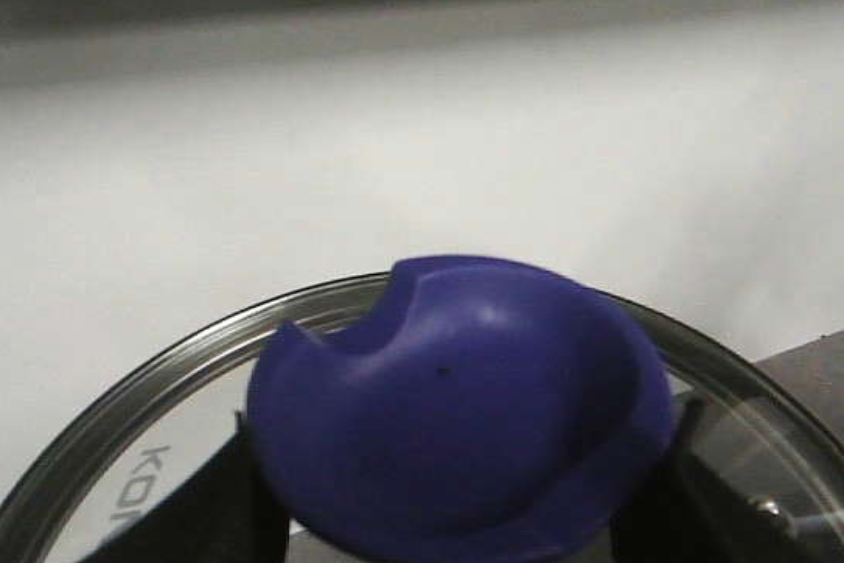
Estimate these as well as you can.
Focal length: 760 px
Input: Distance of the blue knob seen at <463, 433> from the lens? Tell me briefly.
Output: 10.9 centimeters or so.
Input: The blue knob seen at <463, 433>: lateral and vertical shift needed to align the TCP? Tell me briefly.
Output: Just 0.1 centimeters right and 0.9 centimeters up.
